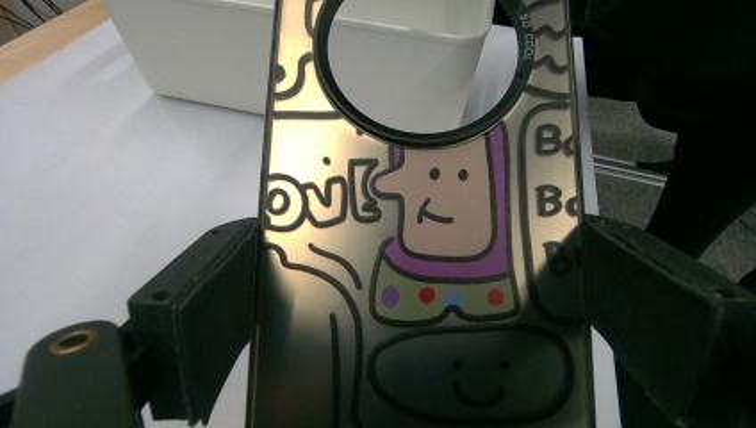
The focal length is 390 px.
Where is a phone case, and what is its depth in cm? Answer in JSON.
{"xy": [423, 330], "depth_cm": 7.9}
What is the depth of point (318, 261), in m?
0.084
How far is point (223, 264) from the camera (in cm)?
7.1
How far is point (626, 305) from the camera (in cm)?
7.2
